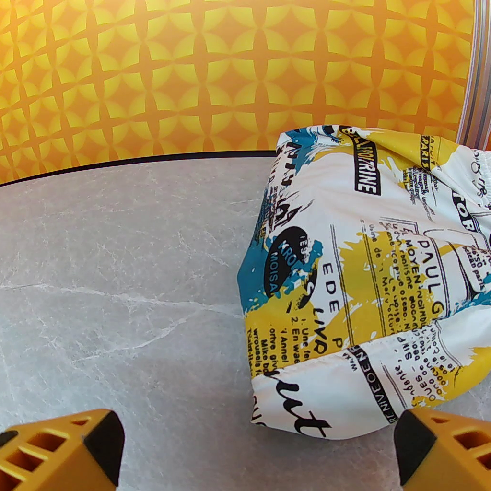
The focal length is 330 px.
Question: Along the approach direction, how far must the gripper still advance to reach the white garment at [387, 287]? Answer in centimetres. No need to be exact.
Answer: 7 cm along the approach axis.

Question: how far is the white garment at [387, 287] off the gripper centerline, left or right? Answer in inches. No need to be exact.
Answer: 3 in right, roughly.

